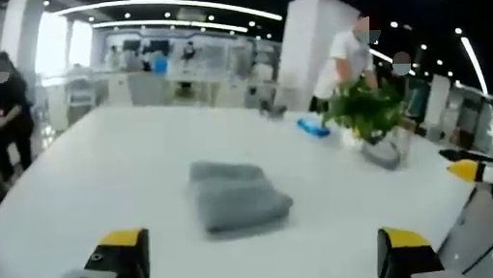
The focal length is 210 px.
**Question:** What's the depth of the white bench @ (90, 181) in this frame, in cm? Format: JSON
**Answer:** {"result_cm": 37.7}

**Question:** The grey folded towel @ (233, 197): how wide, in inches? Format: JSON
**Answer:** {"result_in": 6.7}

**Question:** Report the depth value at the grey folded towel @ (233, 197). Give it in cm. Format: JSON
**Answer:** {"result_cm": 39.5}

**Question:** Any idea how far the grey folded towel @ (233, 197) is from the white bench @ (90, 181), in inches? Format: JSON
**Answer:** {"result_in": 14.7}

